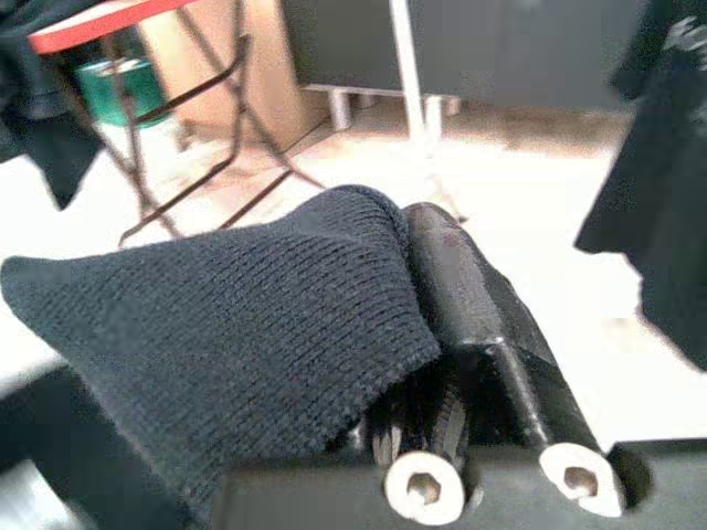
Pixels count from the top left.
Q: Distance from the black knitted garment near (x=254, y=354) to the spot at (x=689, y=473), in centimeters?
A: 5.3 cm
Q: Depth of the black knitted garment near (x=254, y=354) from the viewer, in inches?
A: 2.2 in
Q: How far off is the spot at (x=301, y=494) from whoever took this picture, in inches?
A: 2.0 in
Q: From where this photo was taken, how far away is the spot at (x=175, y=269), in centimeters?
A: 6.0 cm
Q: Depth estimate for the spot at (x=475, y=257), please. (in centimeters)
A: 7.0 cm
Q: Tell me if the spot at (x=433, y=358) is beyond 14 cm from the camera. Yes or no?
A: no
